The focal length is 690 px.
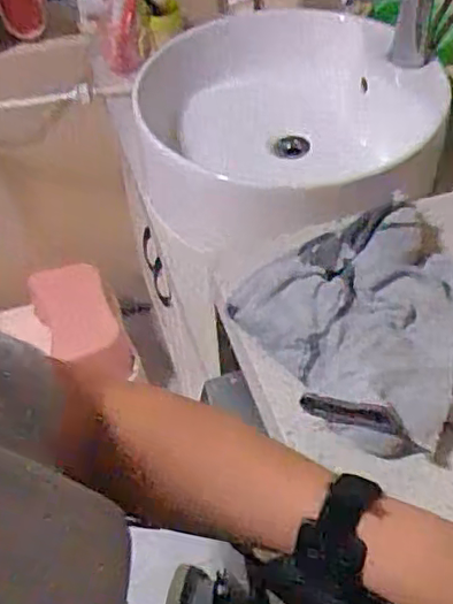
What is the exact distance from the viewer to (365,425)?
1.584 ft

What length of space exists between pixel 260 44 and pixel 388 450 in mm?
840

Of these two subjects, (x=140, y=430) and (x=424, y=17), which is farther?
(x=424, y=17)

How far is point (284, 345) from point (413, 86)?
0.650 metres

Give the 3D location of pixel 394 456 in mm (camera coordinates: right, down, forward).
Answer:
(122, 111, 487)

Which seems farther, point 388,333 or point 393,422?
point 388,333

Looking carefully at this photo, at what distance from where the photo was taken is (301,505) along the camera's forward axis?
352mm

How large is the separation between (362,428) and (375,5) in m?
0.866

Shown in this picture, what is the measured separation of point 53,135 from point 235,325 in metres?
0.978

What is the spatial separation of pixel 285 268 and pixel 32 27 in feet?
3.542

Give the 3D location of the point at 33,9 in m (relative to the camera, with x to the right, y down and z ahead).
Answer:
(-0.378, -0.574, 1.406)

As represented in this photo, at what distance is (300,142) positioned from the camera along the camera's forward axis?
1.134 meters

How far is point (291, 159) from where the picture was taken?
44.89 inches

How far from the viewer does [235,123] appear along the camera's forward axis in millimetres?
1197

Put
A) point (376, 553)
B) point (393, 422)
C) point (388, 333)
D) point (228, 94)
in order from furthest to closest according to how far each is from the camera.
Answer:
point (228, 94) > point (388, 333) > point (393, 422) > point (376, 553)

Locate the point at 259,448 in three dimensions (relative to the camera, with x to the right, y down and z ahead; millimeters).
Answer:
(18, 80, 373)

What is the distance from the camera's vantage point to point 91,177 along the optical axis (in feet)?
4.791

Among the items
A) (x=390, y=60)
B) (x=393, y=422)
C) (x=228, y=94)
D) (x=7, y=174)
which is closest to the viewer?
(x=393, y=422)

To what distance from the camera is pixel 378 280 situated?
0.573m

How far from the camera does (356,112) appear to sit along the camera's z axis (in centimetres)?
108.4

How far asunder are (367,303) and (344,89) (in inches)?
24.01

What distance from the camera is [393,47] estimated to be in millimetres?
1059

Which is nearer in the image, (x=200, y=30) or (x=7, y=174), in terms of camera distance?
(x=200, y=30)
